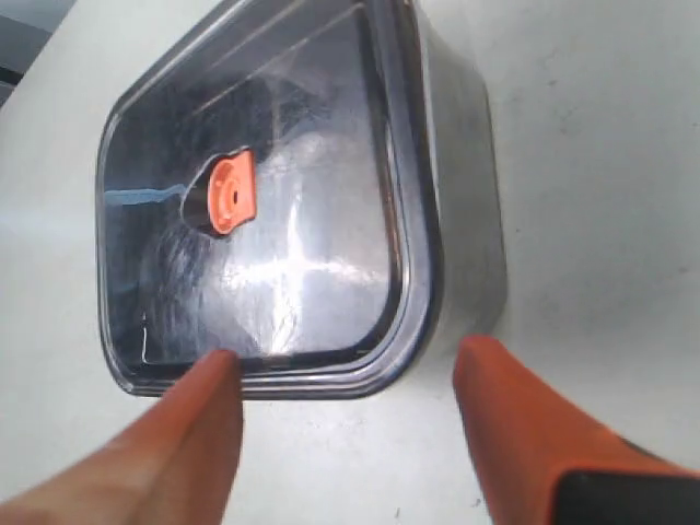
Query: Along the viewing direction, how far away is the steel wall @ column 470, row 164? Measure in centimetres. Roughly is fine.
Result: 19 centimetres.
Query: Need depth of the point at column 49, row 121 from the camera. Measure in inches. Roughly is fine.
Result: 26 inches.
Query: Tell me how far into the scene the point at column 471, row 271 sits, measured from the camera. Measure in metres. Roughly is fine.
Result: 0.19 metres.
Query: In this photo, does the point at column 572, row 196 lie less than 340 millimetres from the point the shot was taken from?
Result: Yes.
